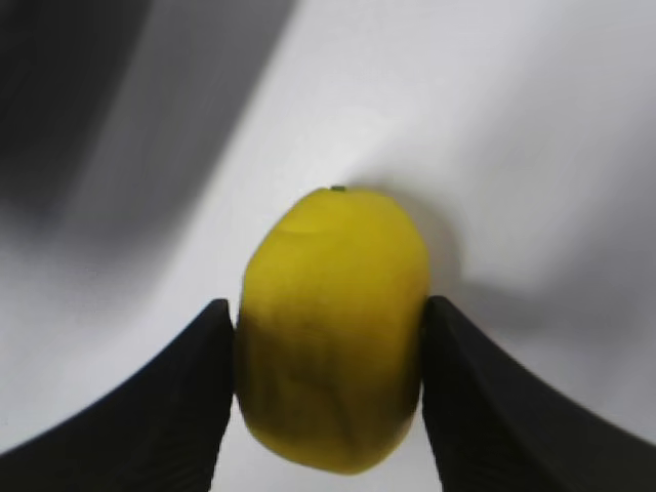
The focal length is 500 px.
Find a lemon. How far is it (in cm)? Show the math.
Pixel: (335, 279)
Edges: (238, 320), (417, 337)
Size in pixels = √((417 - 238)² + (337 - 320)²) = 180 px
Physical size ≈ 3.8 cm
Depth = focal length × physical size / size in pixels = 500 × 3.8 / 180 = 10.6 cm
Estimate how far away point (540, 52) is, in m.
0.120
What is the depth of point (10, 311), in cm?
19.5
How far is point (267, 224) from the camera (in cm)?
15.2
